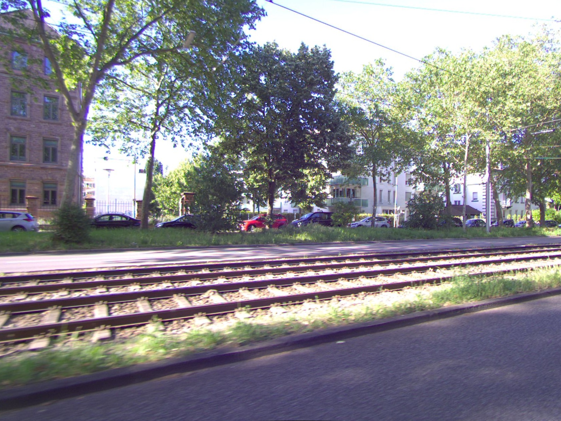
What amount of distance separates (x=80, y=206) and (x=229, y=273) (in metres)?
11.1

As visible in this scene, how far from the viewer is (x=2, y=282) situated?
7837 millimetres

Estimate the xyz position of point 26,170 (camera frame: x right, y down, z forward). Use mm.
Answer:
(-22609, -3451, 32366)

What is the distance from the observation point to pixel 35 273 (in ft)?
27.1

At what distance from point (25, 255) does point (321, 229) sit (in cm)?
1519

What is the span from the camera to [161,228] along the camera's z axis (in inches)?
790

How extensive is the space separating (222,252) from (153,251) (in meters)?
2.86

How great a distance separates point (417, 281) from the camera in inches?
300

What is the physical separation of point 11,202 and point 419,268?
3568 cm

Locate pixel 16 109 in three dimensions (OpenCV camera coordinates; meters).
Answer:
(-23.30, -8.59, 32.22)

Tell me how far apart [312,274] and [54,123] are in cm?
3437

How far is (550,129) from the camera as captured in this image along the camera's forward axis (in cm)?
3753

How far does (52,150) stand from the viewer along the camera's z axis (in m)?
39.2

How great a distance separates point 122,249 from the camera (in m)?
14.8

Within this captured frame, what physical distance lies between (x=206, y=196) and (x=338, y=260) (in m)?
13.9

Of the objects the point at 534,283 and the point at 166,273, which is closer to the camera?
the point at 534,283

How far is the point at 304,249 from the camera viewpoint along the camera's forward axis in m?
14.2

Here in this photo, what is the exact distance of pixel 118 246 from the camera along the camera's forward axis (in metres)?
15.8

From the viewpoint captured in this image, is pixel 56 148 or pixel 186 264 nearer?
pixel 186 264

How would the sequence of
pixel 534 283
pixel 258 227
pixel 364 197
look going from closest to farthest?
pixel 534 283 → pixel 258 227 → pixel 364 197

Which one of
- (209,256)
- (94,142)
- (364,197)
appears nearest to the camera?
(209,256)

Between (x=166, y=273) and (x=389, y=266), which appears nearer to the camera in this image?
(x=166, y=273)

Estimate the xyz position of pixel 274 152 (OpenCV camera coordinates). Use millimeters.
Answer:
(-432, -3948, 24628)
